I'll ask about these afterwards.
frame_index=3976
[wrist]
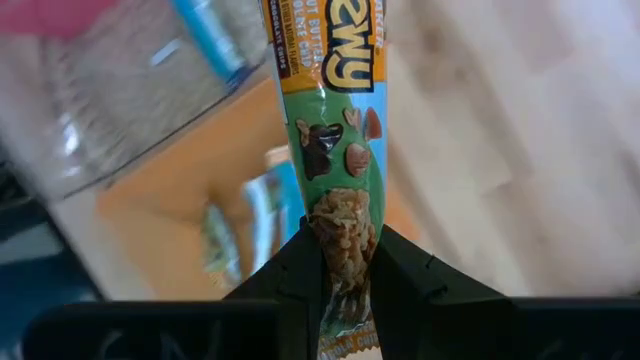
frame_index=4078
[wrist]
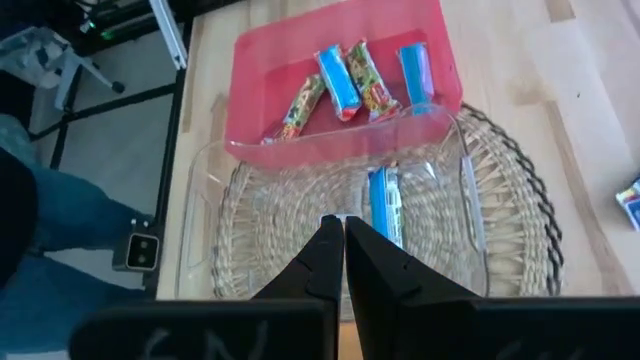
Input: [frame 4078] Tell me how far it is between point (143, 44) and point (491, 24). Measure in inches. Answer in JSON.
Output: {"value_in": 86.9}
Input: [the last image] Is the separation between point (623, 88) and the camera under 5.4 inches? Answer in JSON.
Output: {"value": false}
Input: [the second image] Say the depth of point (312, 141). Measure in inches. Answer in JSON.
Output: {"value_in": 13.3}
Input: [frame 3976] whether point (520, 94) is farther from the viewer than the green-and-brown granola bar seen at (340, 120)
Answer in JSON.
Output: {"value": true}
